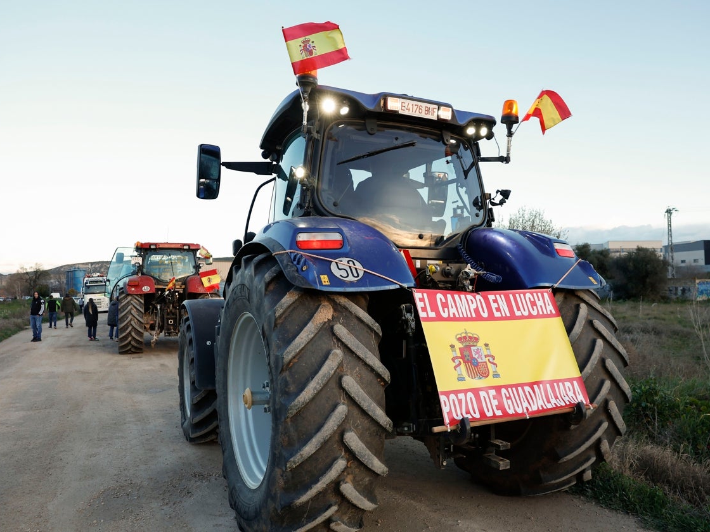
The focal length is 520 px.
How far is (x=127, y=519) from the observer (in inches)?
132

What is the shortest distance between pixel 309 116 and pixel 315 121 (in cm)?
8

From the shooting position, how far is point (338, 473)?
2259 millimetres

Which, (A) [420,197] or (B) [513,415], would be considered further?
(A) [420,197]

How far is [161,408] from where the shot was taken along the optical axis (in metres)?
6.68

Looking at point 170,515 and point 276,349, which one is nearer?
point 276,349

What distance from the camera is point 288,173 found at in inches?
154

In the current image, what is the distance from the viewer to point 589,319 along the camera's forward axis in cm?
313

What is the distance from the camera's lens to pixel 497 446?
2.88 metres

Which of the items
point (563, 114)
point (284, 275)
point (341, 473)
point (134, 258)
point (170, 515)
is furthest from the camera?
point (134, 258)

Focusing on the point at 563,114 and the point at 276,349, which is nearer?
the point at 276,349

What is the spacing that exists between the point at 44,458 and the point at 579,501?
445 cm

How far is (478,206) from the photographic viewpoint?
394cm

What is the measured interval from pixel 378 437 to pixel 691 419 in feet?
11.7

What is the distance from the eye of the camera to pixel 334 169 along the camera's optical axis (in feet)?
11.2

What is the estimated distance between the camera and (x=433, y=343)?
255cm

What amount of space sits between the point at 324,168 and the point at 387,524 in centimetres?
226

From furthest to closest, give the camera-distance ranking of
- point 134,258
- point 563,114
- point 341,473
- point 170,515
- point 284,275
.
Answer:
point 134,258 > point 563,114 > point 170,515 > point 284,275 > point 341,473

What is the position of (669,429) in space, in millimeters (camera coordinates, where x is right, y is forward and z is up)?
(2744, 4541, -1423)

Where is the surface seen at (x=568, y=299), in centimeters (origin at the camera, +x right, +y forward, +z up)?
(131, 319, -20)

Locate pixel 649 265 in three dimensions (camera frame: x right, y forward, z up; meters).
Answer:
(20.52, 36.28, 0.03)

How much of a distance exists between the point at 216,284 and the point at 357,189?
4418 mm

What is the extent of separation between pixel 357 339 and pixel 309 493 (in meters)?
0.70
